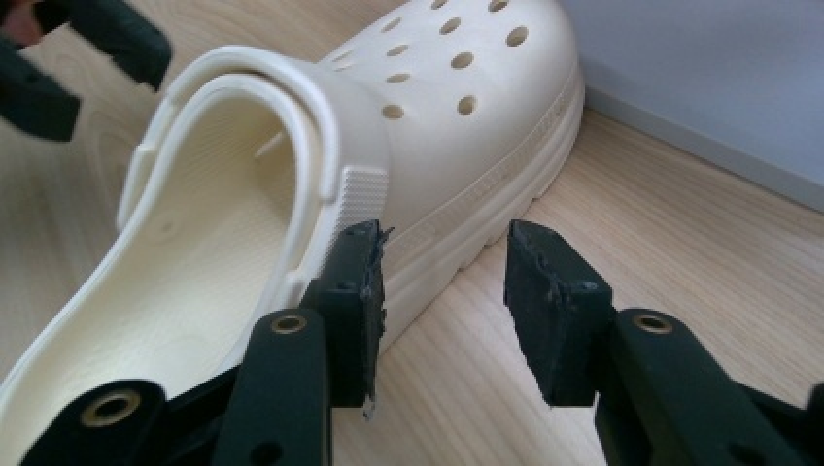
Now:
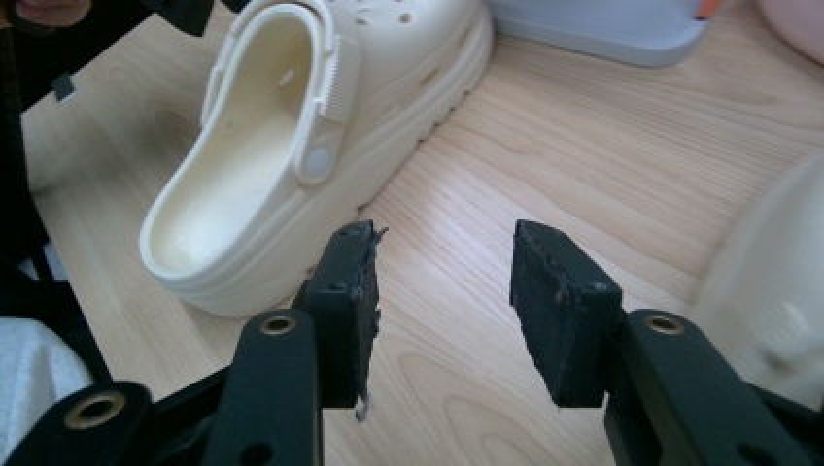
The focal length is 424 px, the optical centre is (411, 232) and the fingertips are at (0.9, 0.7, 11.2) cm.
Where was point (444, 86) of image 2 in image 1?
[506, 197]
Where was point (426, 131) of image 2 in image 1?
[470, 257]
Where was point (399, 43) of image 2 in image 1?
[453, 149]
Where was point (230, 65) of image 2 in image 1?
[165, 146]
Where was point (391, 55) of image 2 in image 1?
[439, 169]
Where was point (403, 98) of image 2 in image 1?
[445, 225]
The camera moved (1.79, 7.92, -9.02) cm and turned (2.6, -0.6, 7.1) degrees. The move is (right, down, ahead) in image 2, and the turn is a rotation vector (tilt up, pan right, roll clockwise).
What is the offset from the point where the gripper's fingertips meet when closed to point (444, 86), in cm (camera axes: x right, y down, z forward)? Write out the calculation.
Match in image 1: (506, 197)
Lens distortion: small
Without the rotation = (506, 197) rotated by (-2.6, 0.6, -7.1) degrees = (506, 204)
Parallax in y = 204 - 86 = 118 px
Pixels from centre = 204 - 232 = -28 px
Depth = (focal length · move down - pixels from centre · move ahead) / parallax = (424 · 7.92 - (-28) · (-9.02)) / 118 = (3358.08 - 252.56) / 118 = 3105.52 / 118 = 26.3 cm
Right of the camera = (x - centre x) · depth / focal length = (444 - 411) · 26.3 / 424 = 2.0 cm
Down from the camera = (y - centre y) · depth / focal length = (86 - 232) · 26.3 / 424 = -9.1 cm
From the fingertips = (right, down, depth) - fingertips = (2.0, -9.1, 26.3) - (0.9, 0.7, 11.2) = (1.1, -9.8, 15.1) cm
Would closing now pinch that exact spot? no
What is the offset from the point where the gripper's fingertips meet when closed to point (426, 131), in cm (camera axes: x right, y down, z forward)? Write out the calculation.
Match in image 1: (470, 257)
Lens distortion: small
Without the rotation = (470, 257) rotated by (-2.6, 0.6, -7.1) degrees = (479, 269)
Parallax in y = 269 - 131 = 138 px
Pixels from centre = 269 - 232 = 37 px
Depth = (focal length · move down - pixels from centre · move ahead) / parallax = (424 · 7.92 - 37 · (-9.02)) / 138 = (3358.08 - (-333.74)) / 138 = 3691.82 / 138 = 26.8 cm
Right of the camera = (x - centre x) · depth / focal length = (426 - 411) · 26.8 / 424 = 0.9 cm
Down from the camera = (y - centre y) · depth / focal length = (131 - 232) · 26.8 / 424 = -6.4 cm
From the fingertips = (right, down, depth) - fingertips = (0.9, -6.4, 26.8) - (0.9, 0.7, 11.2) = (0.0, -7.1, 15.6) cm
Would closing now pinch that exact spot? no
